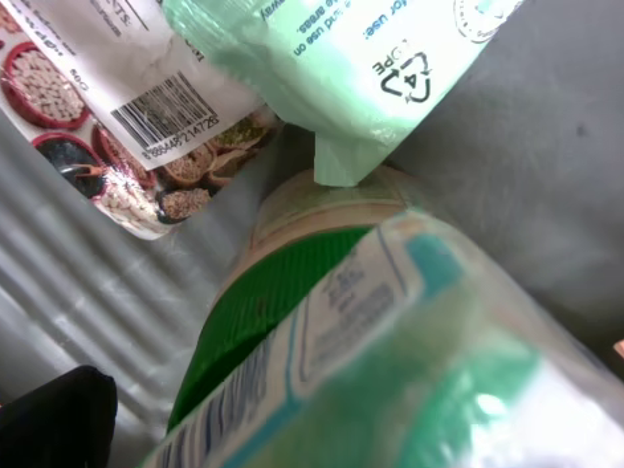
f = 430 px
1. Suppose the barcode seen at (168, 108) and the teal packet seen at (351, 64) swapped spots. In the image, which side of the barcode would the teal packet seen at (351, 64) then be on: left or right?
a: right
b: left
b
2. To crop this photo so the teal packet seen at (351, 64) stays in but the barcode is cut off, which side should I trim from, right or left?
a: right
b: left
b
